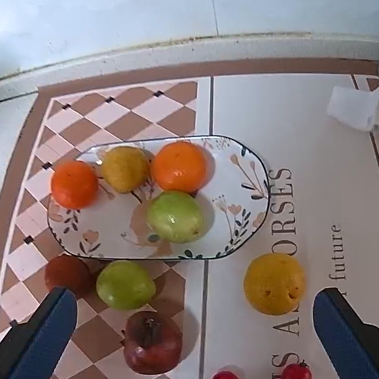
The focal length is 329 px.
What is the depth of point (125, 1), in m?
0.41
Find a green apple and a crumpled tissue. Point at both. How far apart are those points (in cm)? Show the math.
Green apple: at (176, 215), depth ≈ 33.6 cm
Crumpled tissue: at (352, 103), depth ≈ 41.5 cm
Difference across the image ≈ 29.0 cm
Depth difference = 41.5 − 33.6 = 7.9 cm
Straight-line distance = √(difference across the image² + depth difference²) = √(29.0² + 7.9²) = 30.1 cm
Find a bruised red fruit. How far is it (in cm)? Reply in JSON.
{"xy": [153, 343], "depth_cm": 28.1}
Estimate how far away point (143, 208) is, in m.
0.40
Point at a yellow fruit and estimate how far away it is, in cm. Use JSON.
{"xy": [272, 284], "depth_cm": 28.8}
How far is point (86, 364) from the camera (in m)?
0.33
